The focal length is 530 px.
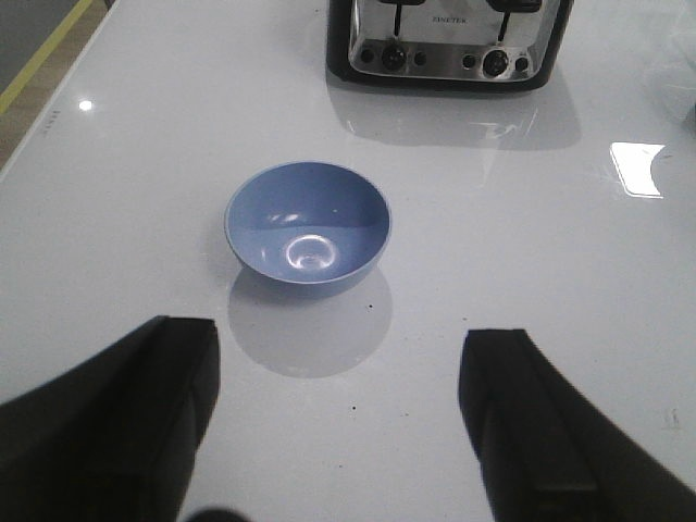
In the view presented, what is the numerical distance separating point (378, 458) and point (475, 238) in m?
0.220

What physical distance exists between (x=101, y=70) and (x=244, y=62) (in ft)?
0.553

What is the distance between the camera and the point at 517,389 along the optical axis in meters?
0.091

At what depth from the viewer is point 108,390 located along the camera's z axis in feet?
0.276

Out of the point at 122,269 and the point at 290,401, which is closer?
the point at 290,401

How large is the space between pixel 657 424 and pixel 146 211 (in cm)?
45.5

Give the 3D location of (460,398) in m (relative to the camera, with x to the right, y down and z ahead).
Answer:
(0.023, 0.034, 0.113)

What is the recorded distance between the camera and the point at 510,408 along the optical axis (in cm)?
8.7

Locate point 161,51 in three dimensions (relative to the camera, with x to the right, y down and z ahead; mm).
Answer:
(-236, -233, 676)

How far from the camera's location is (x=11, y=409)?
0.077 meters

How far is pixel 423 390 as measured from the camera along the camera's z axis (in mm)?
395

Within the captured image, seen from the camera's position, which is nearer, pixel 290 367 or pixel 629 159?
pixel 290 367

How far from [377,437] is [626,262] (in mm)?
278

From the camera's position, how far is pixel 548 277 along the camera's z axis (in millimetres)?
466

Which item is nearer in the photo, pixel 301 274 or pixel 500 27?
pixel 301 274

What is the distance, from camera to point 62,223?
1.603 ft

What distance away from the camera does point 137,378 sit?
0.093 metres

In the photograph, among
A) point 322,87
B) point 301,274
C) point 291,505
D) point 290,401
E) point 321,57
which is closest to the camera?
point 291,505

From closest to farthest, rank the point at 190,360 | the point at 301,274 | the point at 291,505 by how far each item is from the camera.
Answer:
the point at 190,360
the point at 291,505
the point at 301,274

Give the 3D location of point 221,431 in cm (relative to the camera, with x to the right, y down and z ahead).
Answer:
(-8.8, 13.5, 37.1)

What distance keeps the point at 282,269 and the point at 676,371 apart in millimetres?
320

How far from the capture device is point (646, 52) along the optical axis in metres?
0.712

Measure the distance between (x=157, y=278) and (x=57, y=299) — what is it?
78 millimetres
